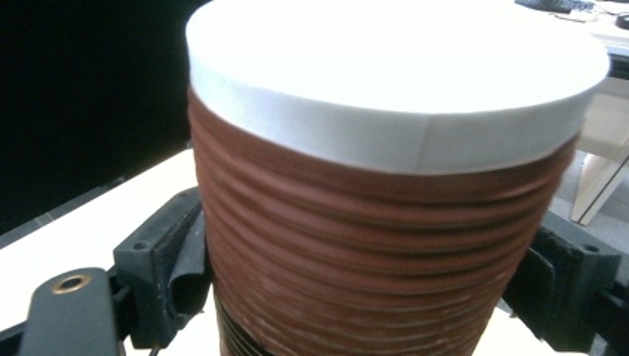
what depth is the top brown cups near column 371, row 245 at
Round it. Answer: Depth: 5 centimeters.
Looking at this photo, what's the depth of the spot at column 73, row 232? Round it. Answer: Somewhere near 54 centimeters.
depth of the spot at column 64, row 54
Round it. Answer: 74 centimeters, roughly.
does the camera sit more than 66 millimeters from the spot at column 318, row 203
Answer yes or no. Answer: No.
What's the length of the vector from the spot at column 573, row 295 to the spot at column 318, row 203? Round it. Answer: Roughly 6 centimeters.
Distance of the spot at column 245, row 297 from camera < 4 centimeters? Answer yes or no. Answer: No.
